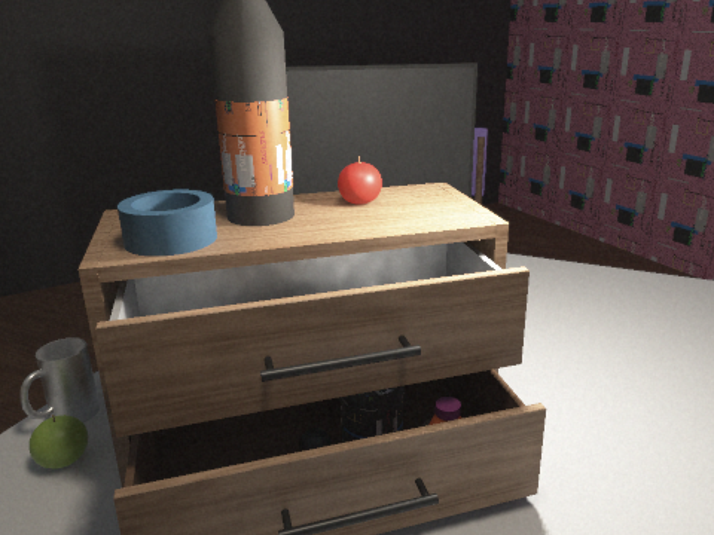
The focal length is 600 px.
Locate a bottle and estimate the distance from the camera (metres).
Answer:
[252, 103], 0.712 metres

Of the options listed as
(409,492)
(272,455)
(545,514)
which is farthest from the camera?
(272,455)

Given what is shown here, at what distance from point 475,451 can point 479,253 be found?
253mm

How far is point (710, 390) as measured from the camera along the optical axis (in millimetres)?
932

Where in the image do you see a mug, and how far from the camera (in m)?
(63, 381), 0.880 m

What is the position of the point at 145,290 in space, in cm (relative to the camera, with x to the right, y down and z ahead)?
(-27.3, 2.9, 79.7)

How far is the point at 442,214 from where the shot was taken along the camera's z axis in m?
0.80

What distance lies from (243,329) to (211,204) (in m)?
0.18

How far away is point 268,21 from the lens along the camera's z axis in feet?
2.28

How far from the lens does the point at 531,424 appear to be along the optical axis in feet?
2.22

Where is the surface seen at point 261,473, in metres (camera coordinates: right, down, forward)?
(-0.093, 0.202, 0.606)

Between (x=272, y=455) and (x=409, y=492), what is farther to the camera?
(x=272, y=455)

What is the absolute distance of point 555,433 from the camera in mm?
851

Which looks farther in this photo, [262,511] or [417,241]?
[417,241]

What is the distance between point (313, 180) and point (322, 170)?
0.107 feet

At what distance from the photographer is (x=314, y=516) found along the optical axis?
0.64 meters

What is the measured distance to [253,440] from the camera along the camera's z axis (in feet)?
2.73

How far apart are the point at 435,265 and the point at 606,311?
0.50 m

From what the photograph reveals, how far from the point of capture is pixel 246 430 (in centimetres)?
84.3
